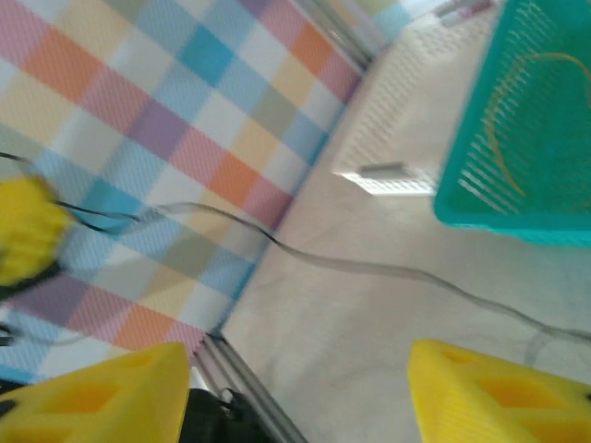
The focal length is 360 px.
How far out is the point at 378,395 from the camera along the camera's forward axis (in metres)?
0.392

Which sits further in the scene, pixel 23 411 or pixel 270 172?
pixel 270 172

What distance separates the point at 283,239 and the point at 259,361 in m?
0.237

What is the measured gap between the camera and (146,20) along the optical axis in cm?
64.5

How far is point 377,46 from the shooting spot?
2.695 ft

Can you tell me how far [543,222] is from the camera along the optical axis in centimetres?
24.4

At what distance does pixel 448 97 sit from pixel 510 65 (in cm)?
17.6

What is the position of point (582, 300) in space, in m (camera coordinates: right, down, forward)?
(0.239, 0.064, 0.295)

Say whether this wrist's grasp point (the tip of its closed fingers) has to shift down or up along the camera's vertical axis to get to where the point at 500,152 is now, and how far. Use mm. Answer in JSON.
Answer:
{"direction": "up", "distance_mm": 103}

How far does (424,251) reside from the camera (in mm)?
443

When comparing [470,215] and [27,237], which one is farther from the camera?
[470,215]

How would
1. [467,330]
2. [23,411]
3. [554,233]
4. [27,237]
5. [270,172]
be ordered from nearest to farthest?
[23,411], [27,237], [554,233], [467,330], [270,172]

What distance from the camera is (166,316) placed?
2.379 ft

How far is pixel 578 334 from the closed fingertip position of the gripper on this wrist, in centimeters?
30.3

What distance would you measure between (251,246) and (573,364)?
604 mm

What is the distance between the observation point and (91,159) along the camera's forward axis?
0.629m

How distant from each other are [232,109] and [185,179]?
0.174 m

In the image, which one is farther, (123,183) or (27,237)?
(123,183)

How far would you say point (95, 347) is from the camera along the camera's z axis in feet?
2.193

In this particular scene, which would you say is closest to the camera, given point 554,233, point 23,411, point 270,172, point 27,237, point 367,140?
point 23,411

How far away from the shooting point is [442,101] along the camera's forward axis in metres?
0.552

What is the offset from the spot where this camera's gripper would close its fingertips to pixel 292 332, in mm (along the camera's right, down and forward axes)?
(0, 133, 462)

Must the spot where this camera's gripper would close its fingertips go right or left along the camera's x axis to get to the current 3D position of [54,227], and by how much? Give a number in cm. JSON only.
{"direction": "left", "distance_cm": 13.3}

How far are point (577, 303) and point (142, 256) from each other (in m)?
0.651

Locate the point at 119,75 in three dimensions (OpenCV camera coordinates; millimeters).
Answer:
(-302, -260, 634)

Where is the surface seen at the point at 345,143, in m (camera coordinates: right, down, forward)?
(0.083, -0.120, 0.548)

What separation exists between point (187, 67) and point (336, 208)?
1.279ft
